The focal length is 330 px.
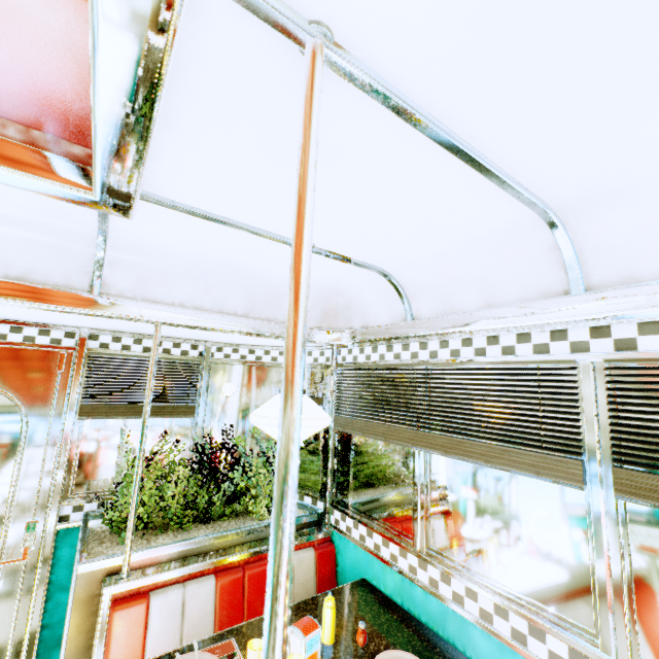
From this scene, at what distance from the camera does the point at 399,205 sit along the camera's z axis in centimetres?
142

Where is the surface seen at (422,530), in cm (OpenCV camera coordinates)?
(60, 131, 214)

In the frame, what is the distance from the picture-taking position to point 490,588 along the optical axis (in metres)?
1.76

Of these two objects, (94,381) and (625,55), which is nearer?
(625,55)

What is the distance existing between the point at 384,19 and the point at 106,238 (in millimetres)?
1767

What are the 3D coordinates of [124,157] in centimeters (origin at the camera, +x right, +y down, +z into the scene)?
(-65, -55, 104)

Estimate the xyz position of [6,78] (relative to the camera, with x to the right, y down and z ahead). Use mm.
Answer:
(-1002, -778, 1022)

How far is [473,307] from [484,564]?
1438mm

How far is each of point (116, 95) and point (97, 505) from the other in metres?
3.17

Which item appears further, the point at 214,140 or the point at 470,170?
the point at 470,170

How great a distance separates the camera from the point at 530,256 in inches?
63.7

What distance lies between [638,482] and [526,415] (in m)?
0.47

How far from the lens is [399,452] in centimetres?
242

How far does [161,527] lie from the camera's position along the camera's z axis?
253 centimetres

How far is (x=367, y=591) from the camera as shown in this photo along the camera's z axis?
2.32m

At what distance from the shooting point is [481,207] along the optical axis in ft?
4.61

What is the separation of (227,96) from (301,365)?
81 cm

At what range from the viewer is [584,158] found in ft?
3.55

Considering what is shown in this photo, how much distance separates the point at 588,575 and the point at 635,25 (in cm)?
195

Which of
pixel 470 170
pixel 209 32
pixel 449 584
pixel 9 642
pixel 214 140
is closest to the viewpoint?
pixel 209 32

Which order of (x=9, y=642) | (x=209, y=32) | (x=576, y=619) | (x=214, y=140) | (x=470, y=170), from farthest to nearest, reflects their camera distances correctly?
1. (x=9, y=642)
2. (x=576, y=619)
3. (x=470, y=170)
4. (x=214, y=140)
5. (x=209, y=32)

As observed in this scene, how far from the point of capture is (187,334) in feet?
9.68
